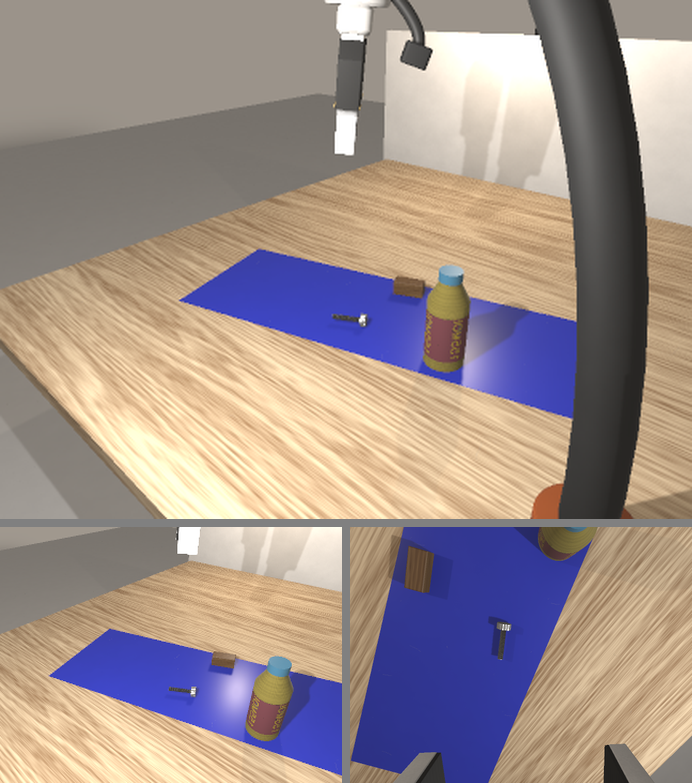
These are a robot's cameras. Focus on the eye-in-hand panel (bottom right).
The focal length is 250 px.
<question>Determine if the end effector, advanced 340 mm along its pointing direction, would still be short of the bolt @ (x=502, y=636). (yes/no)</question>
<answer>No</answer>
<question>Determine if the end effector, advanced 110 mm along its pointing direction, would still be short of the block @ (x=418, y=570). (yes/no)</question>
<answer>Yes</answer>
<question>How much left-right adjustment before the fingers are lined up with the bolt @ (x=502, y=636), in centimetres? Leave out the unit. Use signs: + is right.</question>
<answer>-4.2</answer>
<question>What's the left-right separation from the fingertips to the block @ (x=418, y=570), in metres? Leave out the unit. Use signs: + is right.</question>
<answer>-0.135</answer>
